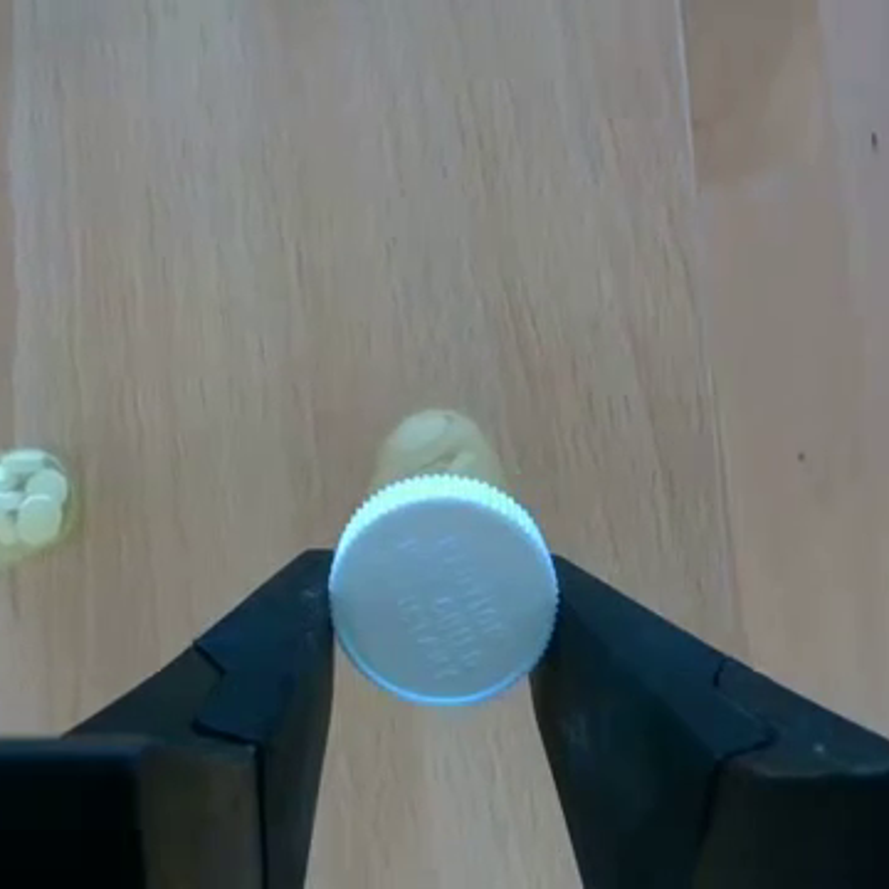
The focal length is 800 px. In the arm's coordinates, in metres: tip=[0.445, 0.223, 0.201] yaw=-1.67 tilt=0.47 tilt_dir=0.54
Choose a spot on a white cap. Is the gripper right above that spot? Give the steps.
White cap: at (443, 571)
Spot straight below the gripper: (438, 592)
Offset right in the picture ≈ 0.004 m
Offset up in the picture ≈ 0.005 m
Picture right, in the arm's axes = (cos(yaw), sin(yaw)) = (cos(-1.67), sin(-1.67)) = (-0.099, -0.995)
Picture up, in the arm's axes = (-sin(yaw), cos(yaw)) = (0.995, -0.099)
Move = offset right × picture right + offset up × picture up = 0.004 × (-0.099, -0.995) + 0.005 × (0.995, -0.099) = (0.005, -0.004) m
Goal = tip + move = (0.445, 0.223) + (0.005, -0.004) = (0.450, 0.219) m
Distance to move = √(0.005² + (-0.004)²) = 0.006 m
Lined up (within 0.02 m)? 0.006 < 0.02, so yes
